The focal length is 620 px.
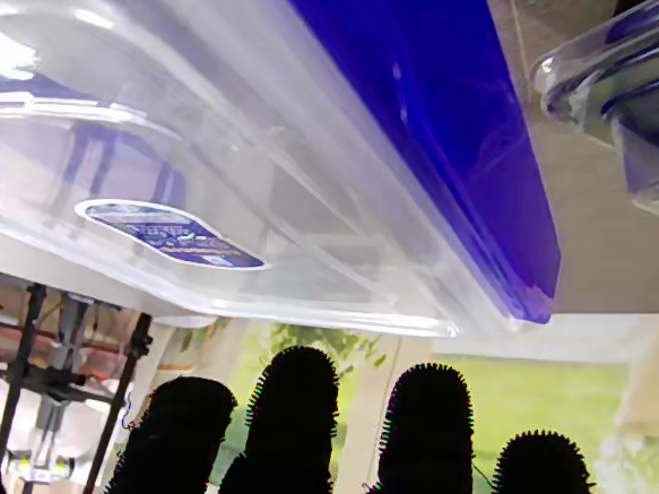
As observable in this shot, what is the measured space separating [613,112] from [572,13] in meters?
0.058

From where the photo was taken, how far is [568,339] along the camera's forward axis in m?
0.471

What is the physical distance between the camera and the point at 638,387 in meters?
0.419

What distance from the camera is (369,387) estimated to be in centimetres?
60.0

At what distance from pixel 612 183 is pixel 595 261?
0.111 metres

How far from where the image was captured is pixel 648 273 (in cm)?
36.7

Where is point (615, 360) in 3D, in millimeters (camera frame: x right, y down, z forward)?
(184, 76, 440)

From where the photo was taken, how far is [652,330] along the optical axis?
17.06 inches

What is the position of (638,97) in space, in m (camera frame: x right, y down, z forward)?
(0.053, -0.026, 0.120)

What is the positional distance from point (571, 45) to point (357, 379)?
0.520 meters

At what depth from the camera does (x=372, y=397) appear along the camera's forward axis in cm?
59.4

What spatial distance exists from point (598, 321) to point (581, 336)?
0.59 inches

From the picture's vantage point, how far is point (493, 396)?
19.43 inches

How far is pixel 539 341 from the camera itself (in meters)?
0.486

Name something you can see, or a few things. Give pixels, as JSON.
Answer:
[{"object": "blue latch", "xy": [422, 80]}, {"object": "lid", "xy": [60, 80]}]
